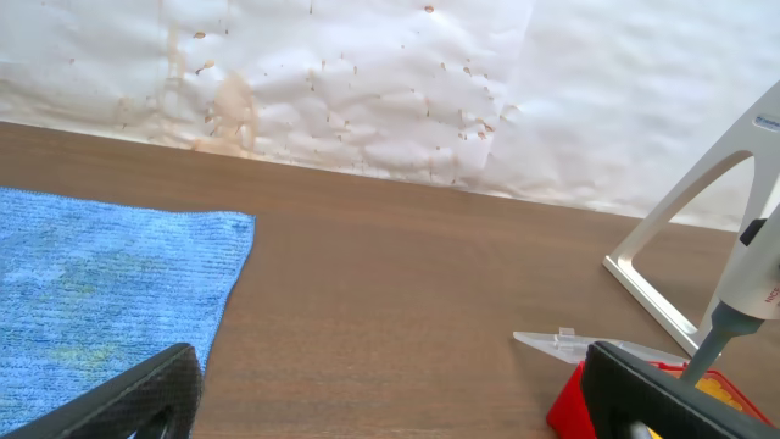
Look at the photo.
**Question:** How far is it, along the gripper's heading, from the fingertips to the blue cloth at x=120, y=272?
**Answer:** 19 cm.

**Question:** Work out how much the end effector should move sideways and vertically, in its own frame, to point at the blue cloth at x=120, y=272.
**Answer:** 24 cm to the left, 11 cm down.

